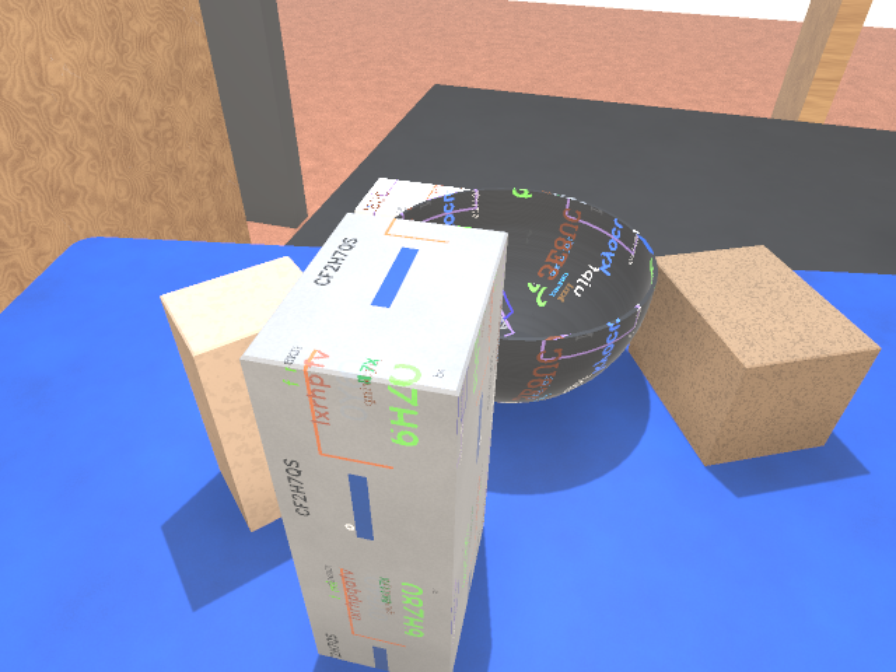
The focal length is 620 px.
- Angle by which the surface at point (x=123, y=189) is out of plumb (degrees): 0
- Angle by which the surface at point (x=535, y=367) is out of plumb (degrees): 7
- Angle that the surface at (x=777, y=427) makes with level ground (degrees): 90
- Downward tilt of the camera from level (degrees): 39
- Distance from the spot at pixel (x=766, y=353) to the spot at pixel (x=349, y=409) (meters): 0.212
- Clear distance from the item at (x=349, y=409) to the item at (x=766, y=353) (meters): 0.118
